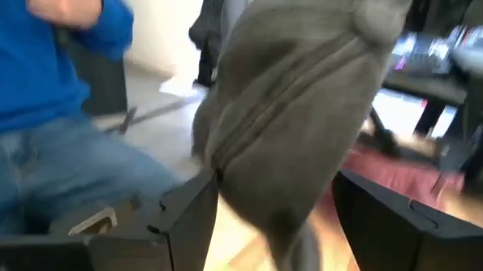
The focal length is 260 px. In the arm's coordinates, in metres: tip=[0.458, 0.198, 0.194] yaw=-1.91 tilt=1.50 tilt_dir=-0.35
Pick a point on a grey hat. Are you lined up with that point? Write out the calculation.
Grey hat: pixel (306, 108)
Going straight down, the gripper lands at: (279, 177)
Gap right in the picture ≈ 0.003 m
Gap up in the picture ≈ -0.003 m
Picture right, in the arm's axes = (cos(yaw), sin(yaw)) = (cos(-1.91), sin(-1.91)) = (-0.333, -0.943)
Picture up, in the arm's axes = (-sin(yaw), cos(yaw)) = (0.943, -0.333)
Move = gap right * picture right + gap up * picture up = 0.003 * (-0.333, -0.943) + (-0.003) * (0.943, -0.333) = (-0.004, -0.002) m
Target = tip + move = (0.458, 0.198) + (-0.004, -0.002) = (0.454, 0.196) m
Length of the move = sqrt((-0.004)^2 + (-0.002)^2) = 0.004 m
Lined up (within 0.02 m)? 0.004 < 0.02, so yes
